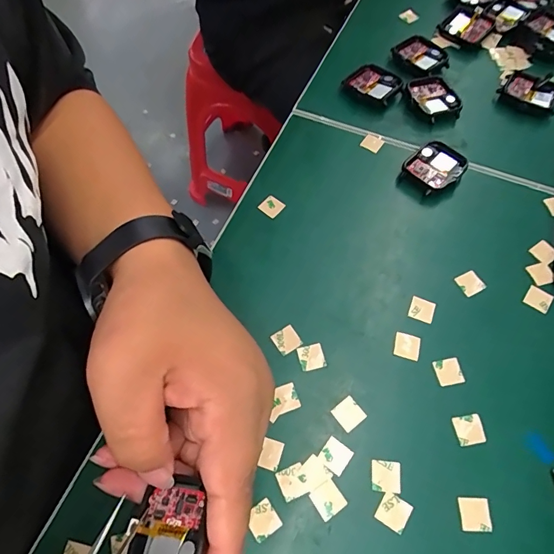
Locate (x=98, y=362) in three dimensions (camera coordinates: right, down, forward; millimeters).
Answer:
(-74, 35, 170)

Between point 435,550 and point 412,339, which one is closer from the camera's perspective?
point 435,550

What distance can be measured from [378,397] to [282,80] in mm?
541

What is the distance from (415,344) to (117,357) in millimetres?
177

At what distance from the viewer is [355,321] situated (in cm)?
26.7

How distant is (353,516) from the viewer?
218mm

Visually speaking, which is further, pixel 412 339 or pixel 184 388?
pixel 412 339

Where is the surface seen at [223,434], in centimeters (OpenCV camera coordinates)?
(-2.2, 6.5, 17.1)

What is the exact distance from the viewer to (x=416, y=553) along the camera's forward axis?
0.689 feet

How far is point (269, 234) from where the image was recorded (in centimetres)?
30.3

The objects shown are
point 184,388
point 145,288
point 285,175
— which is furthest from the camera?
point 285,175

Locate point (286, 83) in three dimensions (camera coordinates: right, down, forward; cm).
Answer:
(1.5, -29.3, 62.5)

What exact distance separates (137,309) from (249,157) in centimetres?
118.1

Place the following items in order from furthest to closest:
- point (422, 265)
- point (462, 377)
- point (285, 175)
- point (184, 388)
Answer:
point (285, 175)
point (422, 265)
point (462, 377)
point (184, 388)

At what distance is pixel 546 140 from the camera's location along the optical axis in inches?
13.80

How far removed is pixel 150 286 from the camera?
197 mm

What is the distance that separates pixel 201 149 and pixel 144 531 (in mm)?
881

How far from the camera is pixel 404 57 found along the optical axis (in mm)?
374

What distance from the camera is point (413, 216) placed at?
30.4 cm

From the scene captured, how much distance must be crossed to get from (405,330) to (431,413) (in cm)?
5.2

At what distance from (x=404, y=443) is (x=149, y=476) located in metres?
0.139

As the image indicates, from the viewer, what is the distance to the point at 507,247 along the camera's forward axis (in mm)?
294

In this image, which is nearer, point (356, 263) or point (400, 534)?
point (400, 534)
